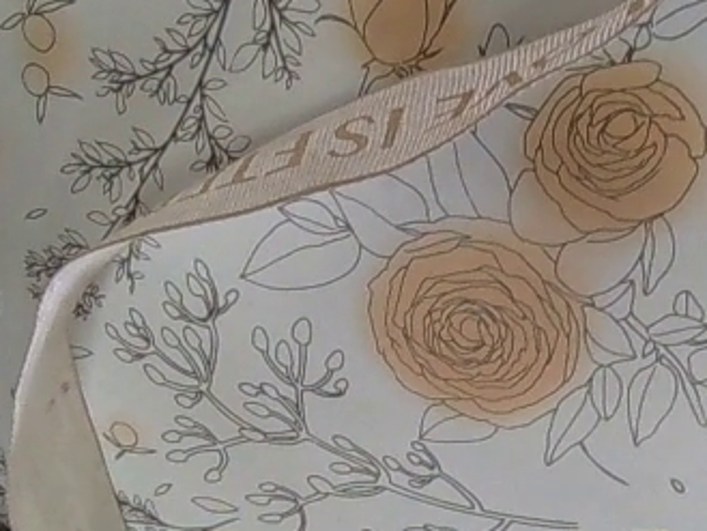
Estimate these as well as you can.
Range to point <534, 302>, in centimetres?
14.2
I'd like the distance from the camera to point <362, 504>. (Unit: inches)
7.0
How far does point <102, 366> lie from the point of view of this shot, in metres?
0.186
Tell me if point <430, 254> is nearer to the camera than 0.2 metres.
yes
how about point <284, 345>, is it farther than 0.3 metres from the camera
no
